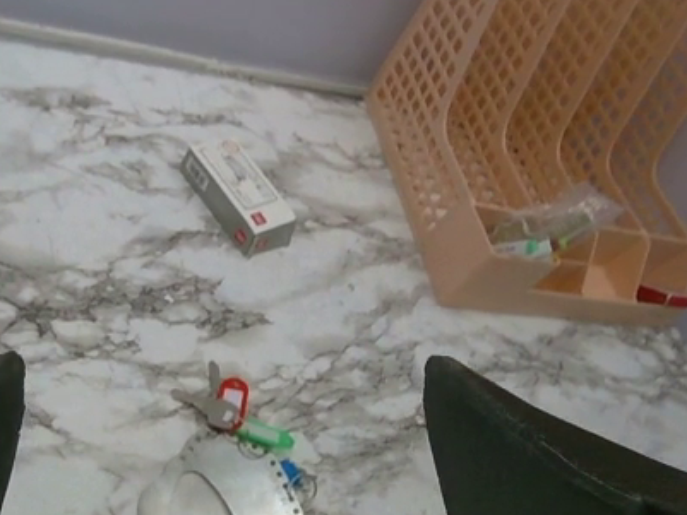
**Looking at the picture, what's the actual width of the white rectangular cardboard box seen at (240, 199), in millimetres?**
roughly 61 millimetres

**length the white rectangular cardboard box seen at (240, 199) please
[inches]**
roughly 4.8 inches

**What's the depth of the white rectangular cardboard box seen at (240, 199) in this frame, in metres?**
roughly 0.606 metres

